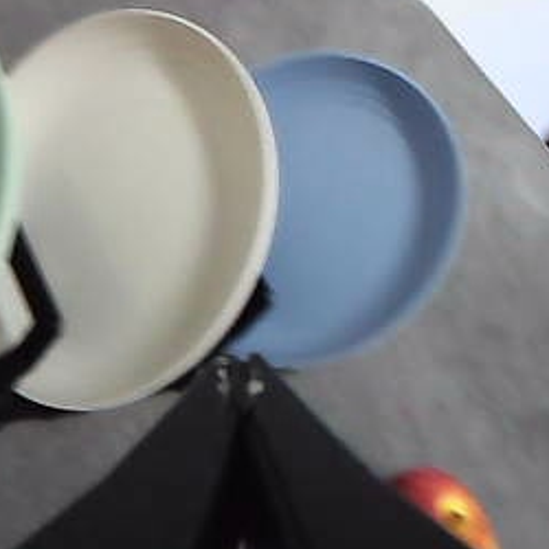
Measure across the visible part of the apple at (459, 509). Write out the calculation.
True size: about 5.9 cm
Edge pixels: (409, 471), (497, 539)
Size in pixels = sqrt((497 - 409)^2 + (539 - 471)^2) = 111 px
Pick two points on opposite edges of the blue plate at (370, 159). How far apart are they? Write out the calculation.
True size: about 18.1 cm
Edge pixels: (338, 357), (367, 59)
Size in pixels = sqrt((367 - 338)^2 + (357 - 59)^2) = 299 px
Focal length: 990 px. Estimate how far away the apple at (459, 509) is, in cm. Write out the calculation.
Distance from the camera = focal length * true size / size in pixels = 990 * 5.9 / 111 = 52.6 cm
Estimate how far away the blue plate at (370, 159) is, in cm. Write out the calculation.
Distance from the camera = focal length * true size / size in pixels = 990 * 18.1 / 299 = 59.9 cm
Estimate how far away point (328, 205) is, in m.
0.602
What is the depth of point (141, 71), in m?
0.519
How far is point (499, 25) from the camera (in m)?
1.412
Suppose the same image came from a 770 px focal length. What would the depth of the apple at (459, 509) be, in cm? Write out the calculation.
Distance from the camera = focal length * true size / size in pixels = 770 * 5.9 / 111 = 40.9 cm
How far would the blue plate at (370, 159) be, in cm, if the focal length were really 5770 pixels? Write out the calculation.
Distance from the camera = focal length * true size / size in pixels = 5770 * 18.1 / 299 = 349.3 cm
